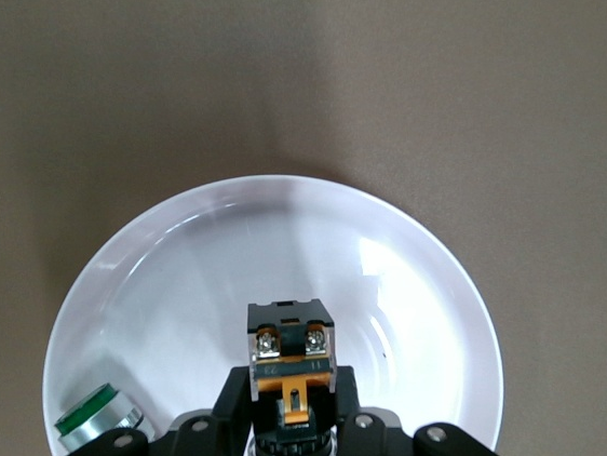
camera-to-green cap at column 93, row 410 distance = 16 cm
the pink plate at column 436, row 299 observed depth = 17 cm
closest to lens, the orange switch at column 289, row 349 or the spot at pixel column 574, row 27 = The orange switch at column 289, row 349
the spot at pixel column 18, row 412 depth value = 18 cm
